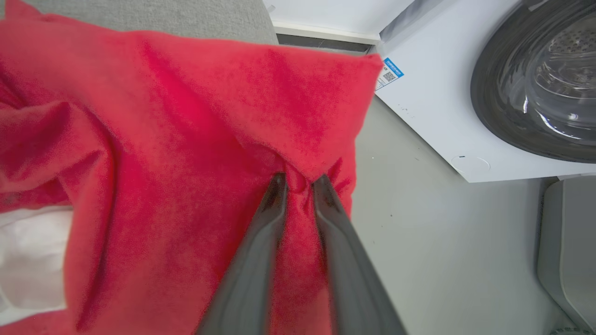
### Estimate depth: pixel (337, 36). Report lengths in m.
Roughly 0.615 meters.

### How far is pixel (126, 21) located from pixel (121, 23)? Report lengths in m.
Around 0.004 meters, point to point.

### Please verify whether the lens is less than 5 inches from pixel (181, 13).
nope

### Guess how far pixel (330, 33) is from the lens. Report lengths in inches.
Maybe 23.6 inches.

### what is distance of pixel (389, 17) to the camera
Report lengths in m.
About 0.589 meters from the camera.

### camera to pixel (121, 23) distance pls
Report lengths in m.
Looks like 0.145 meters.

